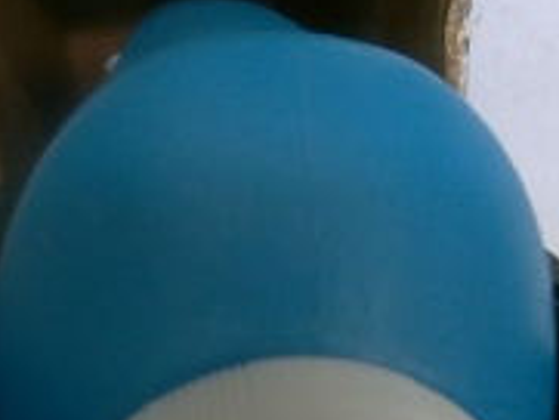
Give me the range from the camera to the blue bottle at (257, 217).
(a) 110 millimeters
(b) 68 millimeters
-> b
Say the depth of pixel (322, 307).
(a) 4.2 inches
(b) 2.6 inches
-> b
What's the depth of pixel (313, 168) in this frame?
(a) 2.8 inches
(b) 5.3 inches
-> a
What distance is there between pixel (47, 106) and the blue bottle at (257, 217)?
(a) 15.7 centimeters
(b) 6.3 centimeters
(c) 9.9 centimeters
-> a
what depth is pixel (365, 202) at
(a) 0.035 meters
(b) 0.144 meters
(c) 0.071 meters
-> c
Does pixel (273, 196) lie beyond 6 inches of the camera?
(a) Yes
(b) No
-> b
